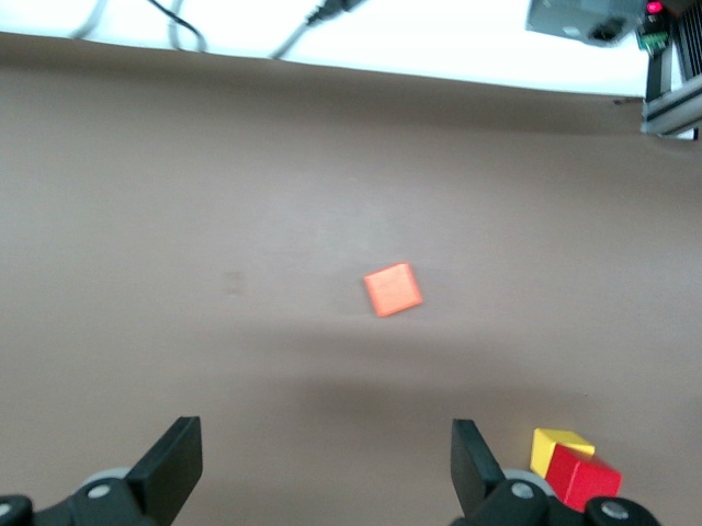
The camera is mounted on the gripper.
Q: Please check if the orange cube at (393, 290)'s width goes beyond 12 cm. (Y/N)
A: N
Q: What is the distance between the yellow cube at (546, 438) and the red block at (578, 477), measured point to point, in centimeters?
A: 7.3 cm
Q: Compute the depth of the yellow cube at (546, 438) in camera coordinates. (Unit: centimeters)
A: 49.3 cm
